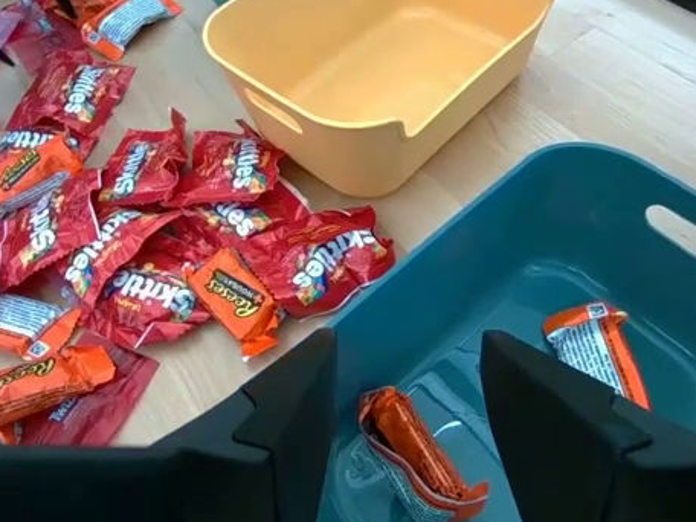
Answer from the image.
Which is nearer the gripper: the orange bin at column 368, row 63, or the candy at column 2, row 396?
Go with the candy.
Find the depth of the reddish packet at column 321, row 257. Use cm.
Its depth is about 26.9 centimeters.
pointing line of jaws within 5 centimeters of the teal bin at column 551, row 248
(Y/N)
N
